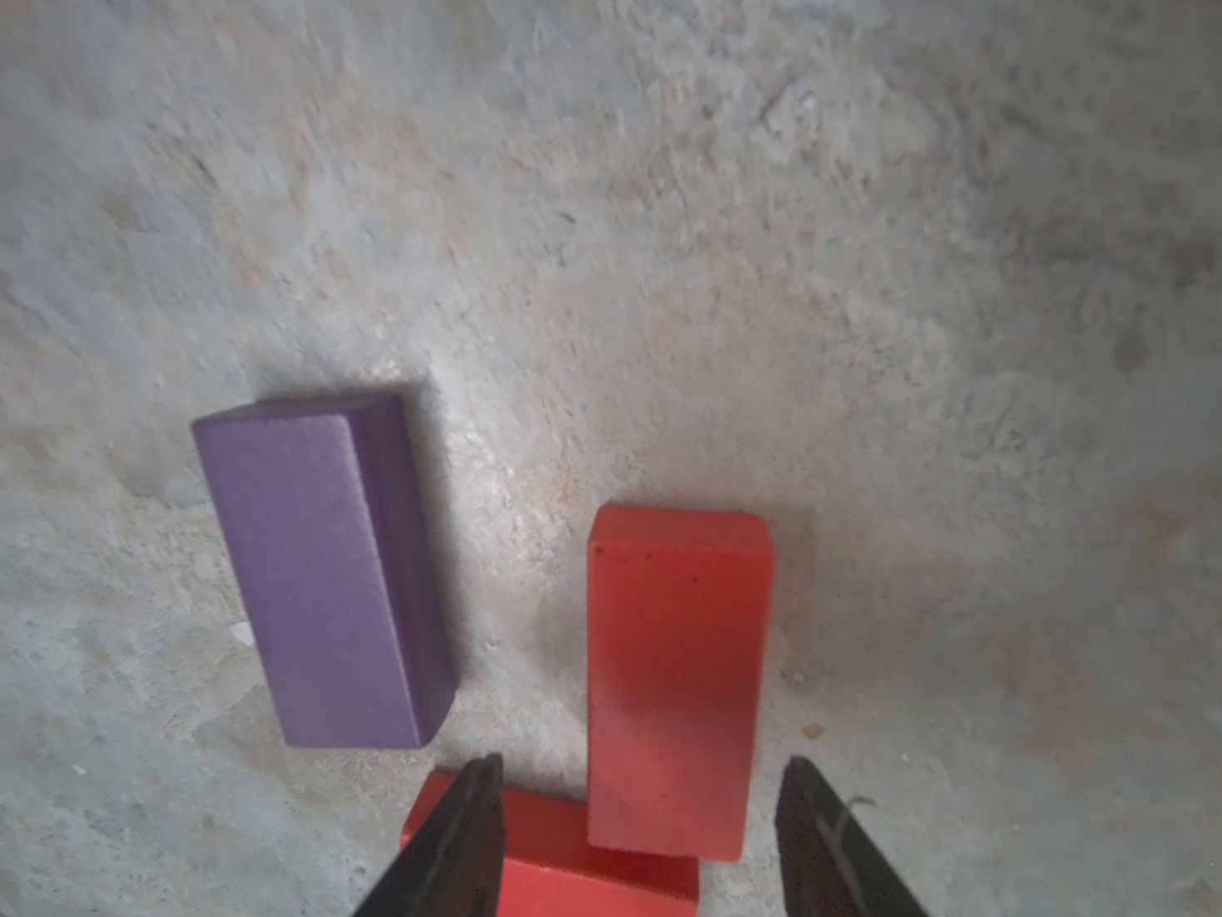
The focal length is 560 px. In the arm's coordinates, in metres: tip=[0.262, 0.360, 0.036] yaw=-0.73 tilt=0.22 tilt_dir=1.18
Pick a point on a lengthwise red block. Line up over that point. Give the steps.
Lengthwise red block: pixel (672, 628)
Spot straight below the gripper: (642, 751)
Gap right in the picture ~ 0.006 m
Gap up in the picture ~ 0.024 m
Picture right, in the arm's axes = (cos(yaw), sin(yaw)) = (cos(-0.73), sin(-0.73)) = (0.745, -0.667)
Picture up, in the arm's axes = (-sin(yaw), cos(yaw)) = (0.667, 0.745)
Move = gap right * picture right + gap up * picture up = 0.006 * (0.745, -0.667) + 0.024 * (0.667, 0.745) = (0.020, 0.014) m
Target = tip + move = (0.262, 0.360) + (0.020, 0.014) = (0.282, 0.374) m
Length of the move = sqrt(0.020**2 + 0.014**2) = 0.024 m
Lined up before the move (within 0.02 m)? 0.024 >= 0.02, so no
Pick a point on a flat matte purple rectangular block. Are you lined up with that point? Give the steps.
Flat matte purple rectangular block: pixel (327, 575)
Spot straight below the gripper: (642, 751)
Gap right in the picture ~ -0.056 m
Gap up in the picture ~ 0.029 m
Picture right, in the arm's axes = (cos(yaw), sin(yaw)) = (cos(-0.73), sin(-0.73)) = (0.745, -0.667)
Picture up, in the arm's axes = (-sin(yaw), cos(yaw)) = (0.667, 0.745)
Move = gap right * picture right + gap up * picture up = -0.056 * (0.745, -0.667) + 0.029 * (0.667, 0.745) = (-0.022, 0.059) m
Target = tip + move = (0.262, 0.360) + (-0.022, 0.059) = (0.240, 0.419) m
Length of the move = sqrt((-0.022)**2 + 0.059**2) = 0.063 m
Lined up (within 0.02 m)? 0.063 >= 0.02, so no
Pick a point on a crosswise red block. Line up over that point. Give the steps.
Crosswise red block: pixel (602, 895)
Spot straight below the gripper: (642, 751)
Gap right in the picture ~ -0.008 m
Gap up in the picture ~ -0.038 m
Picture right, in the arm's axes = (cos(yaw), sin(yaw)) = (cos(-0.73), sin(-0.73)) = (0.745, -0.667)
Picture up, in the arm's axes = (-sin(yaw), cos(yaw)) = (0.667, 0.745)
Move = gap right * picture right + gap up * picture up = -0.008 * (0.745, -0.667) + (-0.038) * (0.667, 0.745) = (-0.031, -0.023) m
Target = tip + move = (0.262, 0.360) + (-0.031, -0.023) = (0.231, 0.337) m
Length of the move = sqrt((-0.031)**2 + (-0.023)**2) = 0.039 m
Lined up before the move (within 0.02 m)? 0.039 >= 0.02, so no
